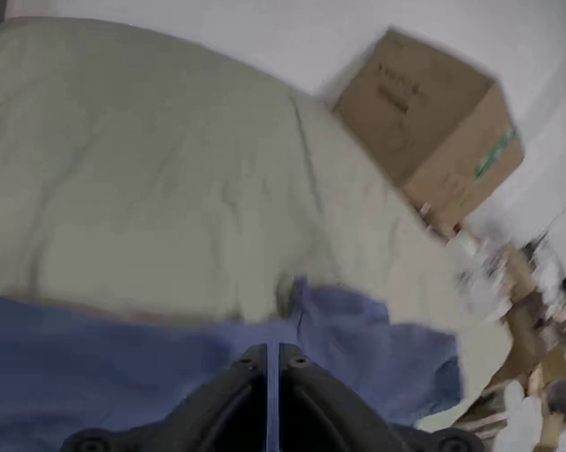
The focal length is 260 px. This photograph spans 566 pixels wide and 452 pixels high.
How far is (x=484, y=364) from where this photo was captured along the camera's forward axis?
41.7cm

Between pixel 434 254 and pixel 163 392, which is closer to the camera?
pixel 163 392

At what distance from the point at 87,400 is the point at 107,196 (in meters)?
0.166

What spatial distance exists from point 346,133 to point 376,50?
19.12 inches

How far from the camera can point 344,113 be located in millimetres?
1069

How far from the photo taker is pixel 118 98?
29.5 centimetres

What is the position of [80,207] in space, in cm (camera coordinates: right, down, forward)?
(-16.8, -1.8, 16.8)

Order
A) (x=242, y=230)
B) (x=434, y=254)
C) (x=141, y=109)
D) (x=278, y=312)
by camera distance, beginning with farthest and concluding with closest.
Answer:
(x=434, y=254), (x=141, y=109), (x=242, y=230), (x=278, y=312)

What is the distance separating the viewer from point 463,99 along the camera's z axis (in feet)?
1.955

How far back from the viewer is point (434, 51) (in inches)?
27.14

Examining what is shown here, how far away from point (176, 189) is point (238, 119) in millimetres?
256

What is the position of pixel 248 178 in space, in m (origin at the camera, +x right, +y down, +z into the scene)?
(-0.045, -0.062, 0.327)

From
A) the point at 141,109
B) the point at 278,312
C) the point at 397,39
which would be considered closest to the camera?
the point at 278,312

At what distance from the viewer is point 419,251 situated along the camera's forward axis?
1.788 feet

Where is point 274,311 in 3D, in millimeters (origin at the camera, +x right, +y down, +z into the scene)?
(-8, 76, 217)

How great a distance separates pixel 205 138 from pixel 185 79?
0.244 meters

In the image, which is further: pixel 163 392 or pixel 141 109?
pixel 141 109

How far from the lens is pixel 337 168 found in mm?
555

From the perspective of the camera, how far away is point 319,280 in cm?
27.8

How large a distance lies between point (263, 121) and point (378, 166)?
51.5 centimetres

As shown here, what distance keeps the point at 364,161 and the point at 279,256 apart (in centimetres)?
61.7

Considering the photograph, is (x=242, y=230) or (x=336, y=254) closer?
(x=242, y=230)

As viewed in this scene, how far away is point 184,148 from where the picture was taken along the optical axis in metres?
0.296
